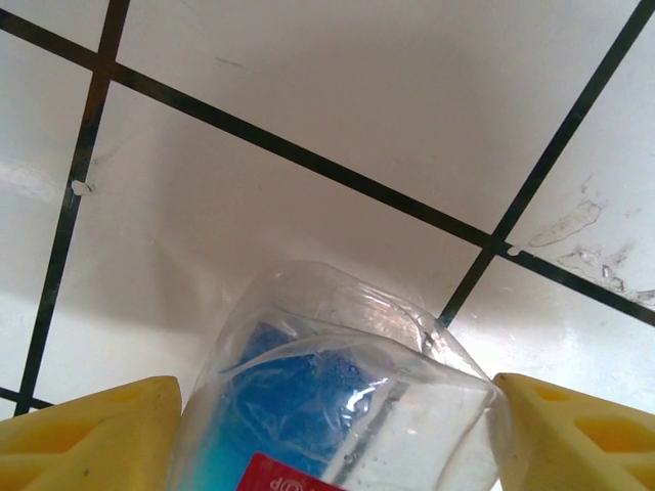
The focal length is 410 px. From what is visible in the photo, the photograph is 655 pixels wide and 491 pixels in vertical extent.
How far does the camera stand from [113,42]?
8.6cm

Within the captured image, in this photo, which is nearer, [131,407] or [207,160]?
[131,407]

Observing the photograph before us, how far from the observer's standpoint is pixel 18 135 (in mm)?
93

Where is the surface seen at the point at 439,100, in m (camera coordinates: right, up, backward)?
(0.026, 0.033, -0.090)

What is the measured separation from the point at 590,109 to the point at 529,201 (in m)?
0.023

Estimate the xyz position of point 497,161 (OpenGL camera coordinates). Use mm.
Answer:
(41, 20, -95)

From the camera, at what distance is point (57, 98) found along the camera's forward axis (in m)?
0.090

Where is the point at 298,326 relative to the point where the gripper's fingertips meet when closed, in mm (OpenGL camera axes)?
(-8, 14, -10)

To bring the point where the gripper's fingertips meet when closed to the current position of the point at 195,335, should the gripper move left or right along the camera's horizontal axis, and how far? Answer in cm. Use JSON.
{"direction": "left", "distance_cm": 3.7}

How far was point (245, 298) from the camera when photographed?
0.108 m

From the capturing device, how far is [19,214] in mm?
100

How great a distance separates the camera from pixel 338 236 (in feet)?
0.334

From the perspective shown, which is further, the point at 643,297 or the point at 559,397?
the point at 643,297

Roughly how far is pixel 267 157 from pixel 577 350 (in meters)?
0.100

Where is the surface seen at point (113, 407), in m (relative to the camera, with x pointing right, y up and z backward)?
(-0.040, -0.030, -0.075)

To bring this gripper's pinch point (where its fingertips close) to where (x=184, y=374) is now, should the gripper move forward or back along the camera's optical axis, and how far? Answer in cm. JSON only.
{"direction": "forward", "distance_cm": 2.3}

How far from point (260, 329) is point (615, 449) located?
76 mm

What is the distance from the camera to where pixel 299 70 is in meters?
0.088

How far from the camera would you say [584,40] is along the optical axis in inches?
3.37

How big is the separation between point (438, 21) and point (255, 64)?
40 mm

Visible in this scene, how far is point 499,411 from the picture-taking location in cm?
8.3

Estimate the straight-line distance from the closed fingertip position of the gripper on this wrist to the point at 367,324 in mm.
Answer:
23

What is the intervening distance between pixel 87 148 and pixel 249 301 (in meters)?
0.053

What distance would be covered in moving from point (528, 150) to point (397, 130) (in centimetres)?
3.1
